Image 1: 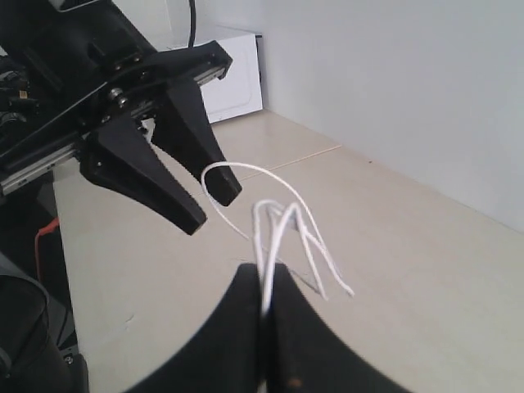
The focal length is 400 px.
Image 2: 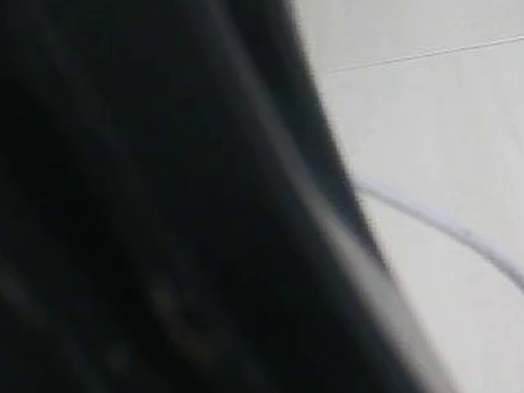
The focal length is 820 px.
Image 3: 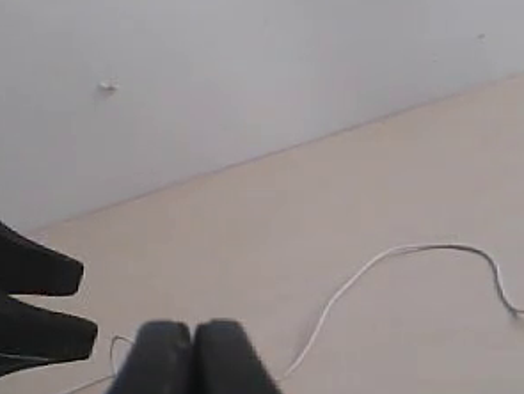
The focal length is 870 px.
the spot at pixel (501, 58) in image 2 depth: 27.0in
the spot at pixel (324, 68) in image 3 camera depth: 30.4in
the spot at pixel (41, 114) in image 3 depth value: 34.6in
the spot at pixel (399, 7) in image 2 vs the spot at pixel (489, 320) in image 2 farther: The spot at pixel (399, 7) in image 2
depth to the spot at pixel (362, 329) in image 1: 21.9in
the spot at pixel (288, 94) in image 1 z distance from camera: 48.3in
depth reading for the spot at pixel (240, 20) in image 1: 53.5in
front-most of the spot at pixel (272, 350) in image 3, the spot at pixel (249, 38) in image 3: The spot at pixel (272, 350) in image 3
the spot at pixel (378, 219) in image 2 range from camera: 22.8in
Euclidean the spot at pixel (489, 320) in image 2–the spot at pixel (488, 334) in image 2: 0.4in
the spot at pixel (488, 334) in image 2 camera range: 19.0in
